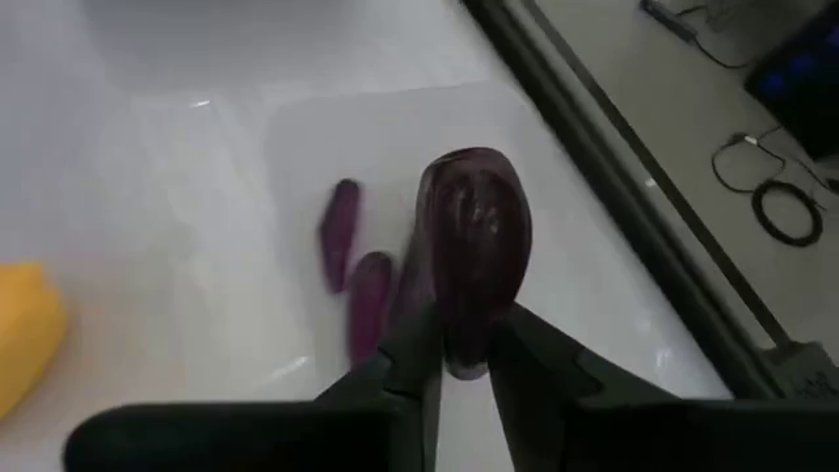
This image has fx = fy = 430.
In the wrist camera frame, the gripper points at the yellow fruit by going down.
The distance between the camera and the dark purple eggplant @ column 336, row 230 comes out to 0.217 m.
Relative to the end effector, the dark purple eggplant @ column 336, row 230 falls on the left.
The left-right offset of the yellow fruit with respect to the end effector is 0.155 m left.
Only counting the approach direction, the yellow fruit is forward of the fingertip plane by 0.040 m.
